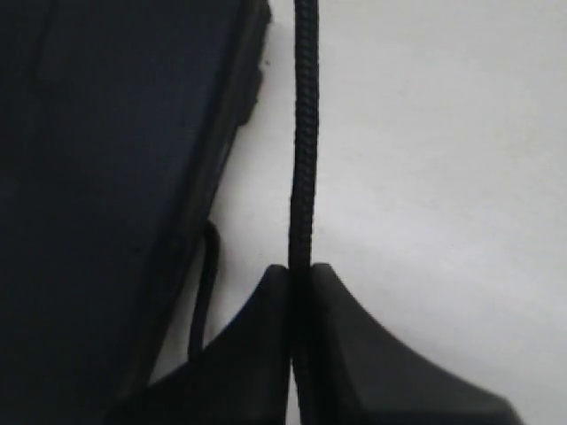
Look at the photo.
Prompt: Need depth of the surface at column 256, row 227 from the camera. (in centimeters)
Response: 23.2

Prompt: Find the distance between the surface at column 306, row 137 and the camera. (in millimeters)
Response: 107

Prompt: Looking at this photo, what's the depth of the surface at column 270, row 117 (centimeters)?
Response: 23.6

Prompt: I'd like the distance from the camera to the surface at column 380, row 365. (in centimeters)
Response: 6.8

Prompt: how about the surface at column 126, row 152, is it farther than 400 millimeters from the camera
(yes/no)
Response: no

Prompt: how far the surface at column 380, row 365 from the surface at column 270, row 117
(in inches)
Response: 7.2

